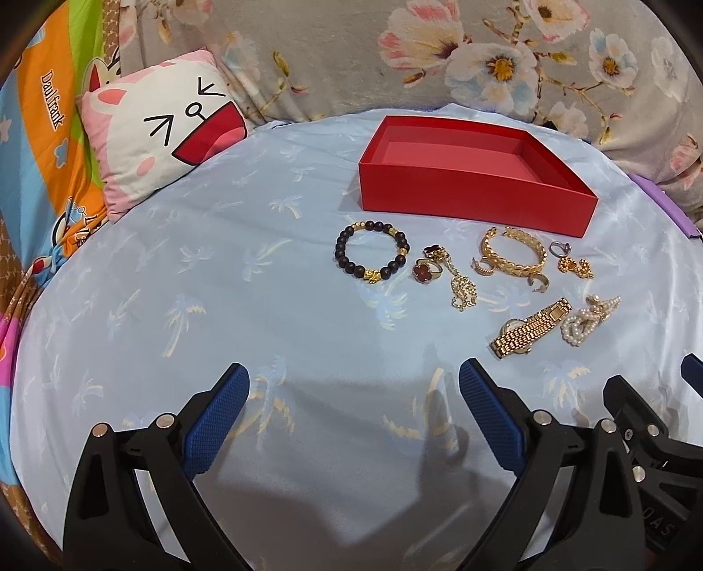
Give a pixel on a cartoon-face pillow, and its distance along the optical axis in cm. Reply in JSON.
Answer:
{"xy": [161, 132], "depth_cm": 35.0}

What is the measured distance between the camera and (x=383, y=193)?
0.774 ft

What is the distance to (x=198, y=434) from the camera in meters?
0.065

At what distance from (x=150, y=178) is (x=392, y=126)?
17.45 inches

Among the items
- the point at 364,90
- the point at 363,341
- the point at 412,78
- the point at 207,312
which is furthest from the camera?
the point at 364,90

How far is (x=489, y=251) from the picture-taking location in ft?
0.624

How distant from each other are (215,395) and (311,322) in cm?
8.8

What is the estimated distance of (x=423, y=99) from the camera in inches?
19.16

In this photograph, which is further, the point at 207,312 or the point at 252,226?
the point at 252,226

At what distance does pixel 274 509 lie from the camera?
89 mm

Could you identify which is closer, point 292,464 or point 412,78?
point 292,464

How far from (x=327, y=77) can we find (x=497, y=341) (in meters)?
0.609

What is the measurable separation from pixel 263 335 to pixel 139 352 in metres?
0.108

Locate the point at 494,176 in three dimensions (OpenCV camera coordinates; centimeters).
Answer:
(12.2, -9.3, 19.5)

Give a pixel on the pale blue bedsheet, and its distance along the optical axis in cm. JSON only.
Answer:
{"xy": [220, 272], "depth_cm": 20.7}

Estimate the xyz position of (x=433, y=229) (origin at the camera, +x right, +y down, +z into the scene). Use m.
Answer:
(0.072, -0.049, 0.225)

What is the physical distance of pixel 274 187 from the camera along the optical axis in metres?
0.317

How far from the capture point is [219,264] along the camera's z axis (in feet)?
0.710

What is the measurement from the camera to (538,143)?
28.2 cm
